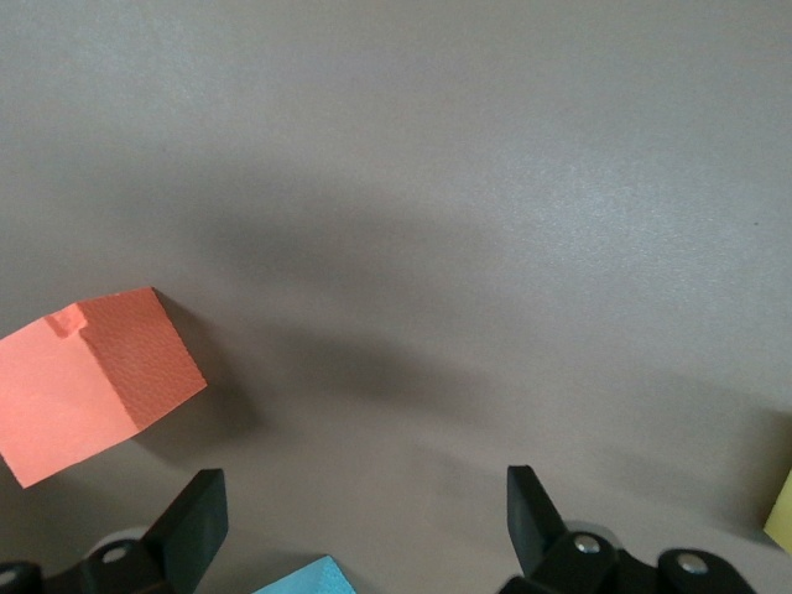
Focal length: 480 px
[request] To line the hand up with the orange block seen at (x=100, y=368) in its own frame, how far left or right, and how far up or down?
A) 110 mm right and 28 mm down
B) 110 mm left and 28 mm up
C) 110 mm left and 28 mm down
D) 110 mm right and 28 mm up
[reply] B)
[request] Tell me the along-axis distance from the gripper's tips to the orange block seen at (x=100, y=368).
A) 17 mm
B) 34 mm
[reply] B)
